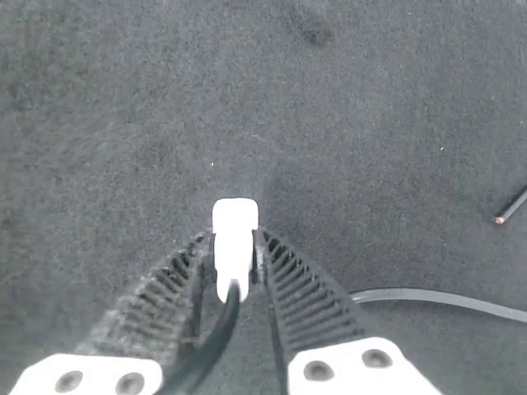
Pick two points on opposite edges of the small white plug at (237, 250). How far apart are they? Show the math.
Actual span ≈ 1.3 cm
Opposite edges: (214, 250), (253, 250)
Apparent span = 253 - 214 = 39 px
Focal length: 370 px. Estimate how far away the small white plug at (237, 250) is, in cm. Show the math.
Distance from the camera = focal length * actual span / apparent span = 370 * 1.3 / 39 = 12.3 cm
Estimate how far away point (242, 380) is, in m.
0.161
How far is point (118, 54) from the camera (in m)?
0.163
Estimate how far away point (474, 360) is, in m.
0.174
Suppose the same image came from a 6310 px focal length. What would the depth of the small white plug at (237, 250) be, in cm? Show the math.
Distance from the camera = focal length * actual span / apparent span = 6310 * 1.3 / 39 = 210.3 cm
